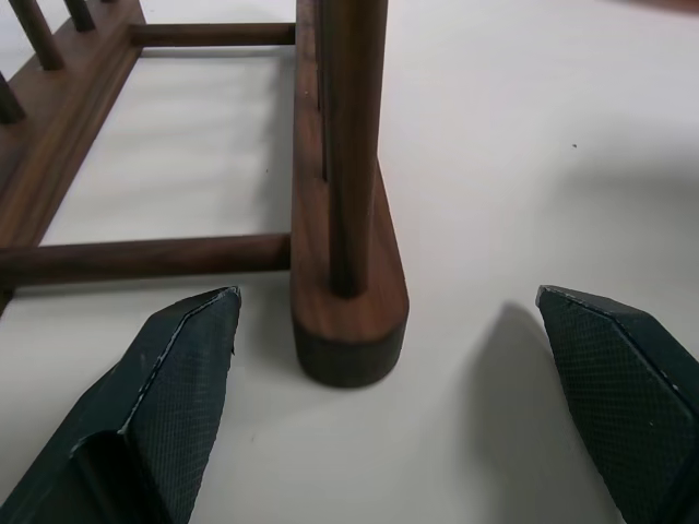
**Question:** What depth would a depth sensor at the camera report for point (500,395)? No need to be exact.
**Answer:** 95 millimetres

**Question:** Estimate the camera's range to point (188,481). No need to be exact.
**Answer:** 72 millimetres

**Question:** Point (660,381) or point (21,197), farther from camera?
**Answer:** point (21,197)

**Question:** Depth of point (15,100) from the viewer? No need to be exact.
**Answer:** 136 millimetres

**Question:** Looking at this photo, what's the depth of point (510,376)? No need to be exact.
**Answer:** 98 millimetres

